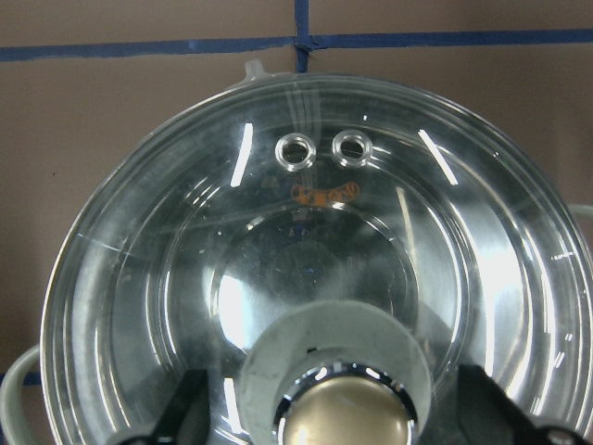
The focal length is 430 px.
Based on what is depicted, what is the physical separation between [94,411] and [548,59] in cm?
35.4

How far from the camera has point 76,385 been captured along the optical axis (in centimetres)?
17.7

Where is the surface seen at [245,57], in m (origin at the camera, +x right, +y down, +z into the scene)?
(-0.037, -0.116, 0.303)

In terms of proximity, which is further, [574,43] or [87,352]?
[574,43]

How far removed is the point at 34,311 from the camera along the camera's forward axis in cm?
31.2

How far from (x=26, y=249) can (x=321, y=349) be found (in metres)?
0.264

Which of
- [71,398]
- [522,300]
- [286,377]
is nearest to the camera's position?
[286,377]

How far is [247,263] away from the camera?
0.229m

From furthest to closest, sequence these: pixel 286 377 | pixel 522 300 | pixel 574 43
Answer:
pixel 574 43 → pixel 522 300 → pixel 286 377

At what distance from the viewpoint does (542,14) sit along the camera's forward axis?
0.306 m

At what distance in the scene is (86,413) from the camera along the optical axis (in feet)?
0.589

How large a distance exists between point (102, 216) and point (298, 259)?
0.336ft

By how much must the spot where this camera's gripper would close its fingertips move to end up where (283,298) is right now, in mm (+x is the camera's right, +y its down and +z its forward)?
(-20, -16, 76)

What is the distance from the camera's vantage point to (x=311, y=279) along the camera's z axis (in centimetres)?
23.8

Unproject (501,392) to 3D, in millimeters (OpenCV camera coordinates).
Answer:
(59, 49, 124)

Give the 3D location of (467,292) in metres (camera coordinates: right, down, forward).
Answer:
(0.088, 0.036, 0.225)

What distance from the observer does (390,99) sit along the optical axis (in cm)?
18.3

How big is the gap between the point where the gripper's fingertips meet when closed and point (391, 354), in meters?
0.030

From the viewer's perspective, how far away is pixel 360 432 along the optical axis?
124 mm

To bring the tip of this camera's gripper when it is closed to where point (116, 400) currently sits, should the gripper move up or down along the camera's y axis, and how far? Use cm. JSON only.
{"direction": "down", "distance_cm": 2.0}

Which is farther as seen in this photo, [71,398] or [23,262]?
[23,262]

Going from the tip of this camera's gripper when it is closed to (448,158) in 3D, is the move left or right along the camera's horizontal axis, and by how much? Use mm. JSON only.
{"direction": "right", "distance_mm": 56}

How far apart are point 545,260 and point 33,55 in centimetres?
34.1

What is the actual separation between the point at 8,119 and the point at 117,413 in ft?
0.756

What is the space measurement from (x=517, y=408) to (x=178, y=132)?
0.150 metres

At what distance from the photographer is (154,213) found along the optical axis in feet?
0.620

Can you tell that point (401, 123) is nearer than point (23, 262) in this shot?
Yes
